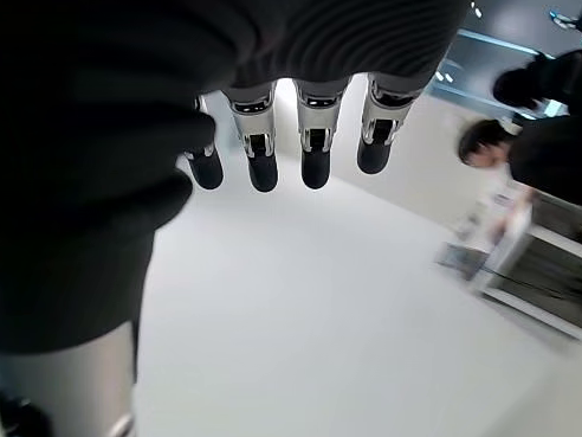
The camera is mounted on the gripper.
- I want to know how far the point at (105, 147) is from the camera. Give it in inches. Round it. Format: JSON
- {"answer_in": 2}
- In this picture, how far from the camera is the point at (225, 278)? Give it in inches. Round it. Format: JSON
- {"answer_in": 47}
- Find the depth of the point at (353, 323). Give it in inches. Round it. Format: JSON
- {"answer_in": 43}
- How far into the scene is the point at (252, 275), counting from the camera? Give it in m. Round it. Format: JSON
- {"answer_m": 1.21}
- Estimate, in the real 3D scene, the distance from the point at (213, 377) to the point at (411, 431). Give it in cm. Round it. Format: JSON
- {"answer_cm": 50}
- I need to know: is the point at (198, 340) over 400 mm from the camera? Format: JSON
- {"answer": true}
